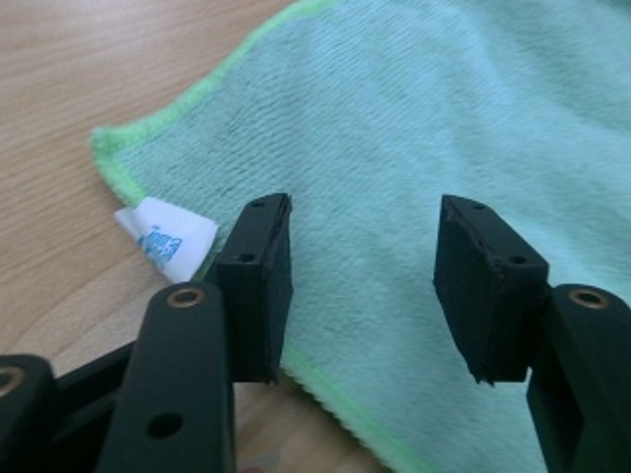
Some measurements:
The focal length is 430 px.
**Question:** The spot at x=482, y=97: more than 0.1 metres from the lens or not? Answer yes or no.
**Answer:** yes

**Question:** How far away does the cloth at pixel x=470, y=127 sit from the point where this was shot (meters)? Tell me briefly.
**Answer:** Close to 0.14 metres.

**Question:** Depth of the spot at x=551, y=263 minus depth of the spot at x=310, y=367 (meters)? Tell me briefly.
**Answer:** 0.02 metres, approximately.

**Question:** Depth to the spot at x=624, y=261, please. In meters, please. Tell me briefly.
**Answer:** Close to 0.12 metres.

